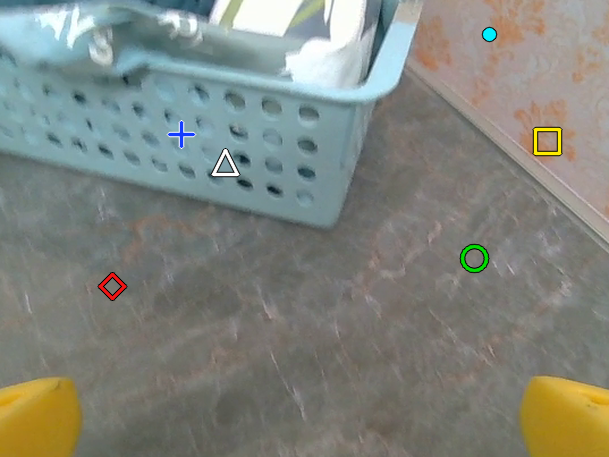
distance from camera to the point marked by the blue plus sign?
0.193 m

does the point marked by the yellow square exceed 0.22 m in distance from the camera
yes

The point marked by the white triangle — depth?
0.200 m

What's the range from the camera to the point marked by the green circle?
0.217 m

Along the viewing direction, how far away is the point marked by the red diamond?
0.198 m

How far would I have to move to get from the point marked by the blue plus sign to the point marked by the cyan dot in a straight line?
0.276 m

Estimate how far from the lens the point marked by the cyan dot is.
0.349 m

